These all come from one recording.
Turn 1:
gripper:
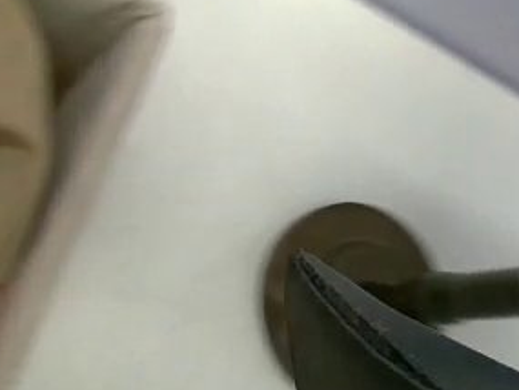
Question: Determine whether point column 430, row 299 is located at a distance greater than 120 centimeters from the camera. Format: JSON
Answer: {"value": false}

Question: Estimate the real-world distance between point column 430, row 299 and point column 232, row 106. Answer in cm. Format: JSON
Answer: {"value_cm": 19.8}

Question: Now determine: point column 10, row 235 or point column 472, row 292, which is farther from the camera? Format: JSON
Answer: {"value": "point column 472, row 292"}

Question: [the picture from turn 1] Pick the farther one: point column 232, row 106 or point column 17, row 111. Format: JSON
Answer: {"value": "point column 232, row 106"}

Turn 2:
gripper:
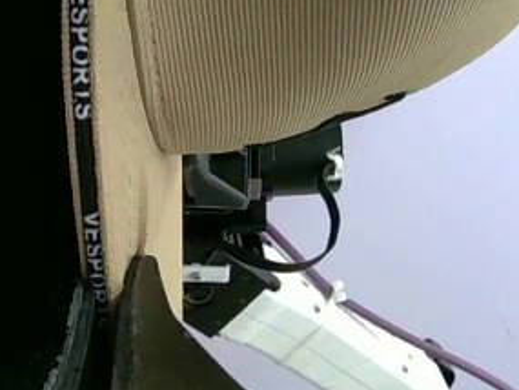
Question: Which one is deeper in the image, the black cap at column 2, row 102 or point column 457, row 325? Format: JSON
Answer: {"value": "point column 457, row 325"}

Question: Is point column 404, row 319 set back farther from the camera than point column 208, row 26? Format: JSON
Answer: {"value": true}

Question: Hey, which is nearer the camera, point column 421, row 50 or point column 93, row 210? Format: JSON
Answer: {"value": "point column 93, row 210"}

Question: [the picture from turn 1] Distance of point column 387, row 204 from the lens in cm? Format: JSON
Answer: {"value_cm": 60.4}

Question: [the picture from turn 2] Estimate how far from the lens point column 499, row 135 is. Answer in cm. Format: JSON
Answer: {"value_cm": 87.0}

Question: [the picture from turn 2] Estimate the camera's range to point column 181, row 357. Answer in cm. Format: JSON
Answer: {"value_cm": 9.0}

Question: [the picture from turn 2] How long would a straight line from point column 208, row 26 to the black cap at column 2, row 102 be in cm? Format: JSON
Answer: {"value_cm": 4.4}

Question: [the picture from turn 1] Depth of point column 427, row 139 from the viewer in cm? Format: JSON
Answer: {"value_cm": 64.0}

